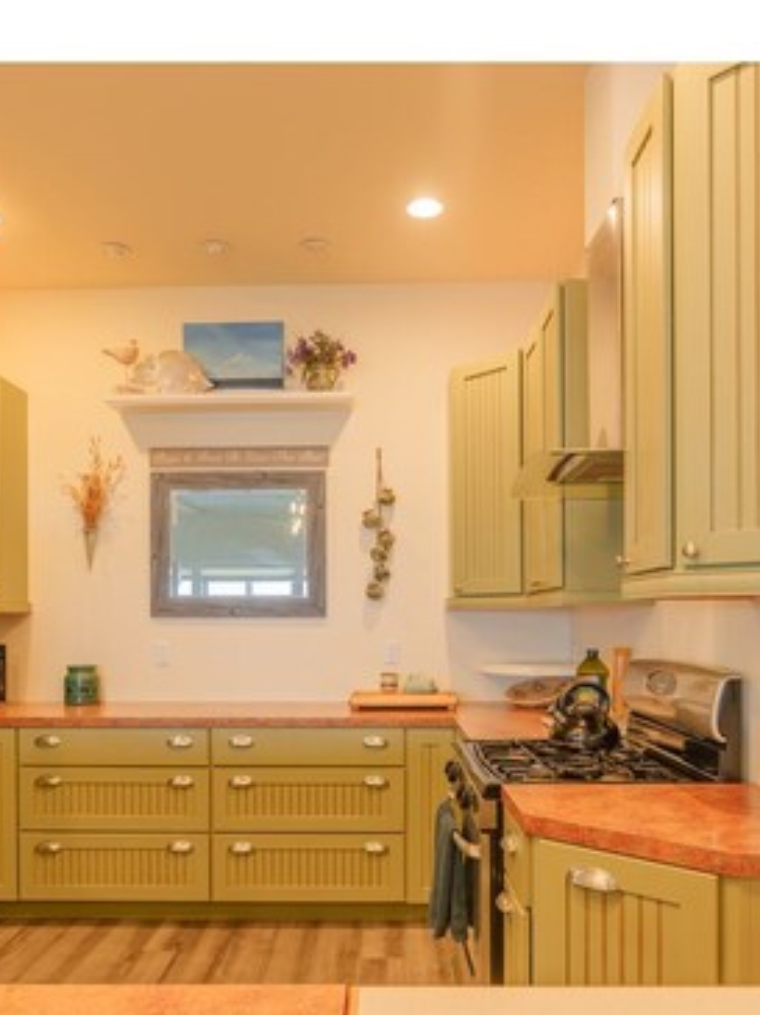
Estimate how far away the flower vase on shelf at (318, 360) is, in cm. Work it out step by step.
Opposite edges: (293, 342), (342, 379)
Physical span ≈ 27.9 cm
Apparent span = √((342 − 293)² + (379 − 342)²) = 61 px
Focal length ≈ 820 px
Distance from the camera = focal length × physical span ÷ apparent span = 820 × 27.9 ÷ 61 = 375.0 cm
